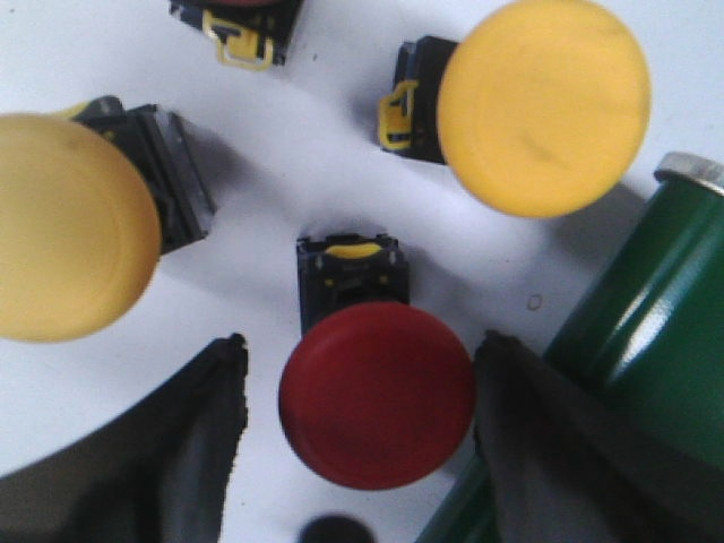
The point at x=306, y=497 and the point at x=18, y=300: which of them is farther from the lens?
the point at x=306, y=497
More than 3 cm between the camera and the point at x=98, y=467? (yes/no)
yes
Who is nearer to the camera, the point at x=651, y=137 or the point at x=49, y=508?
the point at x=49, y=508
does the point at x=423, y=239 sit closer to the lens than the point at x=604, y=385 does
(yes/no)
no
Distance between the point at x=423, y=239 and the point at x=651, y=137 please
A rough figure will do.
about 8 cm
